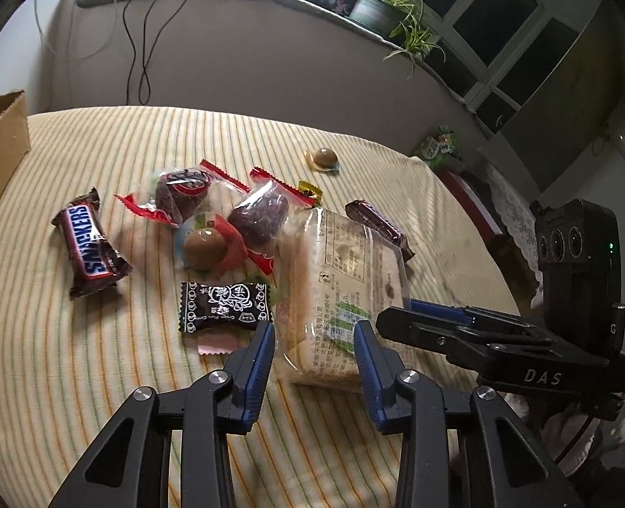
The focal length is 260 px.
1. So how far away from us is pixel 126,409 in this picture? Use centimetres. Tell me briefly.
From the lens, pixel 126,409 is about 5.2 centimetres away.
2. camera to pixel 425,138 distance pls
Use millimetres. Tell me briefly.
The camera sees pixel 425,138 at a depth of 840 millimetres.
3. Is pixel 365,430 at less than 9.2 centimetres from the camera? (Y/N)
N
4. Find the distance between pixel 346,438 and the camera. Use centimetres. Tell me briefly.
From the lens, pixel 346,438 is about 12.7 centimetres away.
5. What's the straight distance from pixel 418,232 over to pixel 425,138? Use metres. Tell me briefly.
Measured point to point, pixel 418,232 and pixel 425,138 are 0.756 metres apart.
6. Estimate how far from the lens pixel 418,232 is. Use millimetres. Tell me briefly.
The camera sees pixel 418,232 at a depth of 280 millimetres.
